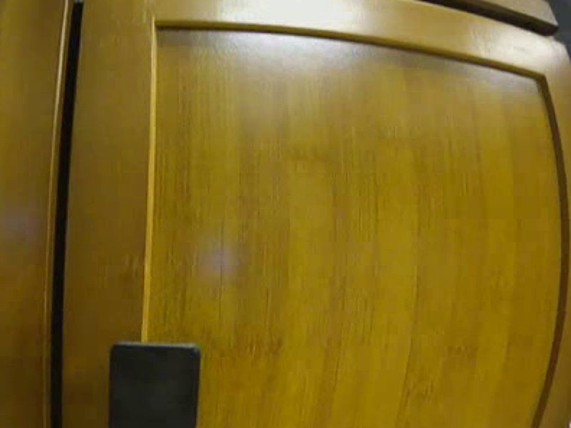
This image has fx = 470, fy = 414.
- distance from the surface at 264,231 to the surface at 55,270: 0.087 metres.
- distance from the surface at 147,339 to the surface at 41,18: 0.170 metres.
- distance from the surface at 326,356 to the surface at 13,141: 0.167 metres.
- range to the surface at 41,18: 0.174 metres.
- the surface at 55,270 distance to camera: 0.166 metres.
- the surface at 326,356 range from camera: 0.186 metres.
